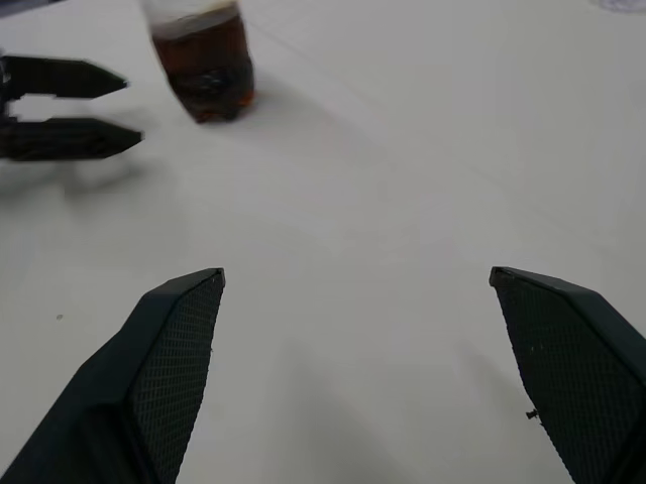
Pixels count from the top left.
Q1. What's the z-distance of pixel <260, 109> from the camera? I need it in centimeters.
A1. Approximately 35.6 centimeters

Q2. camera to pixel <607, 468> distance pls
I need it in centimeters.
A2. Approximately 6.3 centimeters

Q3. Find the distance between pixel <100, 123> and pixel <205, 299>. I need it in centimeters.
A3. Approximately 22.2 centimeters

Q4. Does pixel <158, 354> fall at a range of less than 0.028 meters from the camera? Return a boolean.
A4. False

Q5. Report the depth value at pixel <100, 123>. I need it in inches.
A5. Approximately 10.1 inches

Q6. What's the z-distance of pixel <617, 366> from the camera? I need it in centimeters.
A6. Approximately 6.1 centimeters

